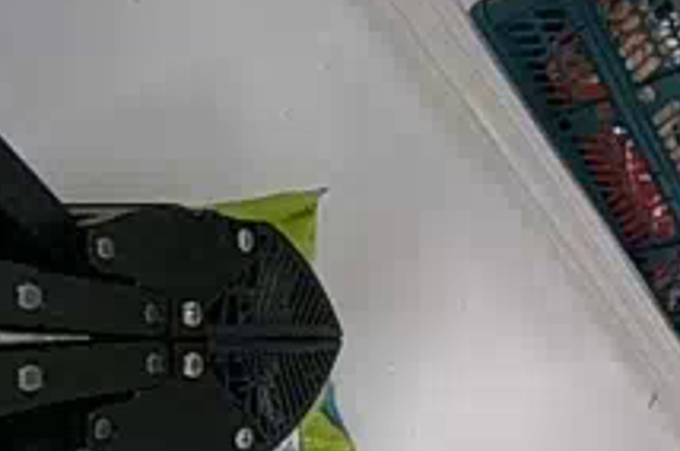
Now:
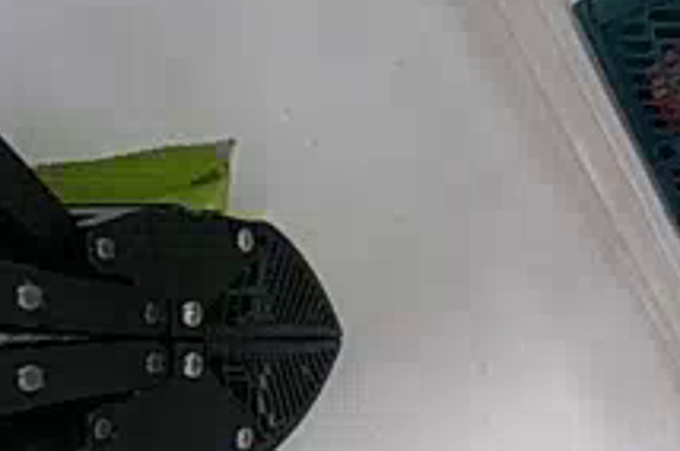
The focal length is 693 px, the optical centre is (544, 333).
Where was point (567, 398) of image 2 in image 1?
[511, 340]
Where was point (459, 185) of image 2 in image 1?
[400, 179]
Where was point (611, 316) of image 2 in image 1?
[537, 268]
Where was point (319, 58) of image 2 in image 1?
[275, 92]
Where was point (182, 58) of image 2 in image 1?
[173, 112]
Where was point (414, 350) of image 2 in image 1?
[386, 319]
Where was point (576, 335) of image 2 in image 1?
[511, 288]
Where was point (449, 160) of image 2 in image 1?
[389, 159]
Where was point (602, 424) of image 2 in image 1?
[541, 357]
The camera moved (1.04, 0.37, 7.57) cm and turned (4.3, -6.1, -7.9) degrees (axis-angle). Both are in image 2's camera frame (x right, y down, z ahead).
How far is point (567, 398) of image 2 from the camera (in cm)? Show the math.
Match in image 1: (511, 340)
Lens distortion: small
With the camera's turn undone = (511, 340) rotated by (-4.3, 6.1, 7.9) degrees = (580, 393)
Parallax in x = 580 - 567 = 13 px
Pixels from centre = 580 - 544 = 36 px
Depth = (focal length × move right - pixels from centre × move ahead) / parallax = (693 × 1.04 - 36 × 7.57) / 13 = (720.72 - 272.52) / 13 = 448.2 / 13 = 34.5 cm
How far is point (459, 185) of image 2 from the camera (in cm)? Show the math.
Match in image 1: (400, 179)
Lens distortion: small
With the camera's turn undone = (400, 179) rotated by (-4.3, 6.1, 7.9) degrees = (495, 222)
Parallax in y = 222 - 185 = 37 px
Pixels from centre = 222 - 333 = -111 px
Depth = (focal length × move down - pixels from centre × move ahead) / parallax = (693 × 0.37 - (-111) × 7.57) / 37 = (256.41 - (-840.27)) / 37 = 1096.68 / 37 = 29.6 cm
